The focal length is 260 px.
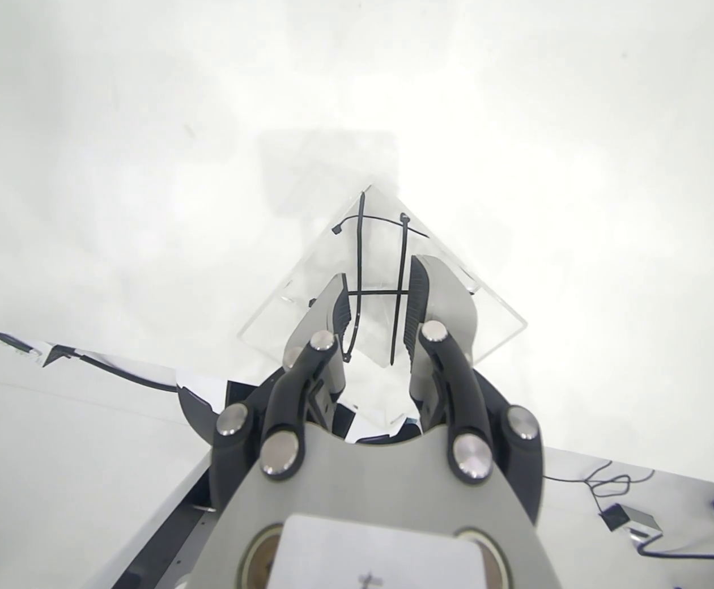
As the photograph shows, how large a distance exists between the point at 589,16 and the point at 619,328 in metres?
0.17

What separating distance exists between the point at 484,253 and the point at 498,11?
0.10m

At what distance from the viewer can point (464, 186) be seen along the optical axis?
0.399 ft

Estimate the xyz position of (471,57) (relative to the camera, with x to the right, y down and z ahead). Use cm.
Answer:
(5.0, -10.3, 9.7)

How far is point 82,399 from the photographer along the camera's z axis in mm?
1244

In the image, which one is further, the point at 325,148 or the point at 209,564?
the point at 325,148

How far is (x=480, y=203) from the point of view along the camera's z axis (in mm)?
124

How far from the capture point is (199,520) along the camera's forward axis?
20.09 inches

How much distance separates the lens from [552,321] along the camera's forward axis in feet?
0.50

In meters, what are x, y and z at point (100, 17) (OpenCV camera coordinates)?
(-0.108, -0.118, 0.106)

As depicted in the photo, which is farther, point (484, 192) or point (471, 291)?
point (471, 291)

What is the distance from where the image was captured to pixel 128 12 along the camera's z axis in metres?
0.10

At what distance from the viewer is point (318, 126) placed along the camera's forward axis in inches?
4.56

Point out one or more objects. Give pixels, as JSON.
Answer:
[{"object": "clear square acrylic plate", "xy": [493, 315]}]

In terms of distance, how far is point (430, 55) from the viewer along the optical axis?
9.9 centimetres

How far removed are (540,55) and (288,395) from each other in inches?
6.45

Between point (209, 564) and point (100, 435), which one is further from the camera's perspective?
point (100, 435)

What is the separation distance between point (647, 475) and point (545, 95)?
1.95 m
